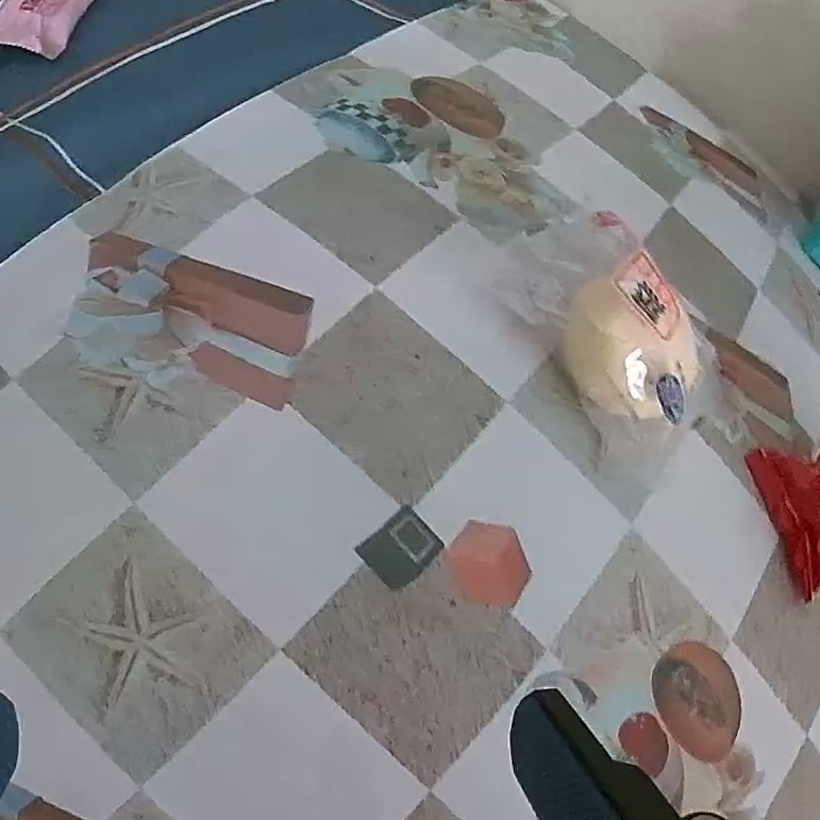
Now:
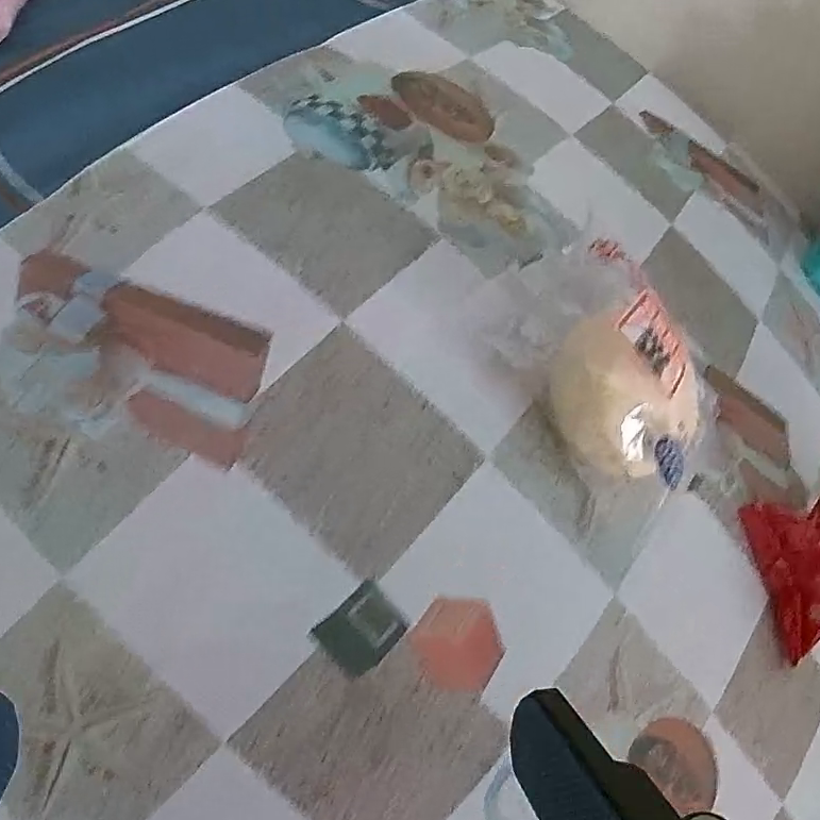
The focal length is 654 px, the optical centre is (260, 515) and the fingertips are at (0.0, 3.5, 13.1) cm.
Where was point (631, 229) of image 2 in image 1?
[632, 209]
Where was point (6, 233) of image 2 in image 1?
[75, 217]
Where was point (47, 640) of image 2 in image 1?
[118, 559]
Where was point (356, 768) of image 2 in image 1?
[400, 675]
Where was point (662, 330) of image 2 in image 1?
[656, 284]
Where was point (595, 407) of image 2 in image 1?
[601, 355]
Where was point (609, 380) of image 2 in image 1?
[611, 329]
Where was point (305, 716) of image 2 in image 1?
[352, 626]
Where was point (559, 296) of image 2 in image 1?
[565, 260]
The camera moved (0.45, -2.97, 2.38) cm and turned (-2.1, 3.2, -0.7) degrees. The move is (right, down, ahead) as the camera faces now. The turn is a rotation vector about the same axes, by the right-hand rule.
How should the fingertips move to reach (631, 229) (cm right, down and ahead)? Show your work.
Same point in image 1: (632, 209)
Lens distortion: too large to triangulate
Depth ~ 24.5 cm
Right of the camera ~ 17.1 cm
Down from the camera ~ -13.2 cm
From the fingertips = (right, down, depth) - fingertips = (17.1, -13.2, 24.5) - (0.0, 3.5, 13.1) = (17.1, -16.7, 11.4) cm
Between the fingers? no
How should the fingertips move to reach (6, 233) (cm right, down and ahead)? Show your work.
Same point in image 1: (75, 217)
Lens distortion: large, but it mostly cancels out here
With the camera's turn undone = (75, 217) rotated by (2.1, -3.2, 0.7) degrees = (35, 179)
Parallax in y = 179 - 233 = -54 px
Pixels from centre = 179 - 515 = -336 px
Depth = (focal length * move down - pixels from centre * move ahead) / parallax = (654 * (-2.97) - (-336) * 2.38) / (-54) = (-1942.38 - (-799.68)) / (-54) = -1142.7 / (-54) = 21.2 cm
Right of the camera ~ -9.3 cm
Down from the camera ~ -10.4 cm
From the fingertips = (right, down, depth) - fingertips = (-9.3, -10.4, 21.2) - (0.0, 3.5, 13.1) = (-9.3, -13.9, 8.1) cm
Between the fingers? no
